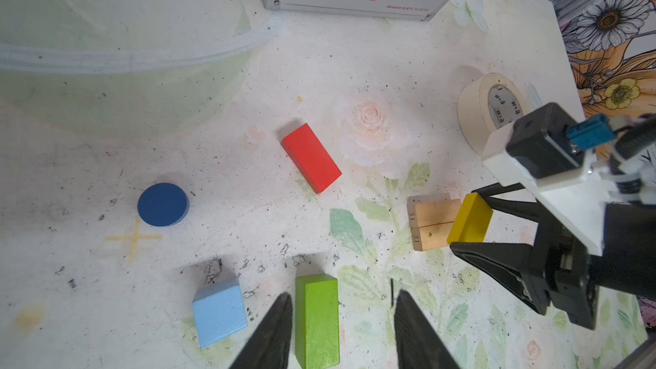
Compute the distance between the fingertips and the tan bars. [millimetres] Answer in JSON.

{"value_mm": 222}

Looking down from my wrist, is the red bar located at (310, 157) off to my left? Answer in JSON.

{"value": true}

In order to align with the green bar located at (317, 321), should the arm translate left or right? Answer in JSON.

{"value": "left"}

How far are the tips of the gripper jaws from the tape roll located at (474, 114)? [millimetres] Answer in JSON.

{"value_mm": 329}

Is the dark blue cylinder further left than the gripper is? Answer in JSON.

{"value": true}

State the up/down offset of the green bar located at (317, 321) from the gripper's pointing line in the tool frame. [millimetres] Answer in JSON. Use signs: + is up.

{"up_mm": -105}

